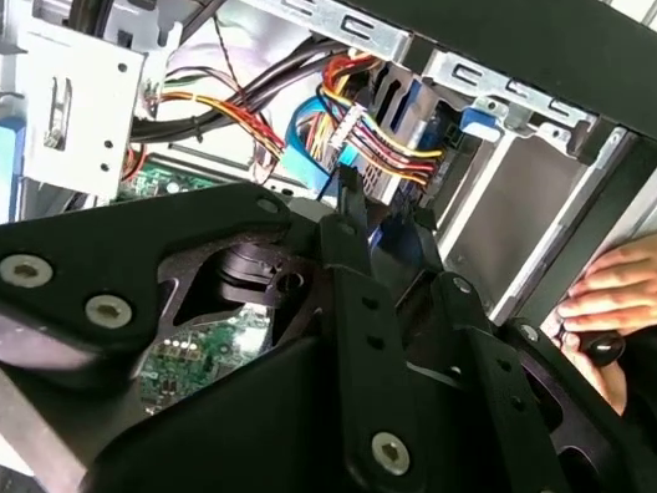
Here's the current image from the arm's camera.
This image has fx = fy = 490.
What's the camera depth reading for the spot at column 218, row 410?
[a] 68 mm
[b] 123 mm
a
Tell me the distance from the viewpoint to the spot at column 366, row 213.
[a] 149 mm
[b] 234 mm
a
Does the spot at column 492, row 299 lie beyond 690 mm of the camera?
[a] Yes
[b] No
b
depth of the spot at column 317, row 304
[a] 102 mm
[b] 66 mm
a
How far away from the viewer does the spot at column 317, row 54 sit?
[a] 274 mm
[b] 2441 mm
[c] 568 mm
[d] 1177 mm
a
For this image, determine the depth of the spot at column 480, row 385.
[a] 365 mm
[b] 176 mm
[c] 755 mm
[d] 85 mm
d
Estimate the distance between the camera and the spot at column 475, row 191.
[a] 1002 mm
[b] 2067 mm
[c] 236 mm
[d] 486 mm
c
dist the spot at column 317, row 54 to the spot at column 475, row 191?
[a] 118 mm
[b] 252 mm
a
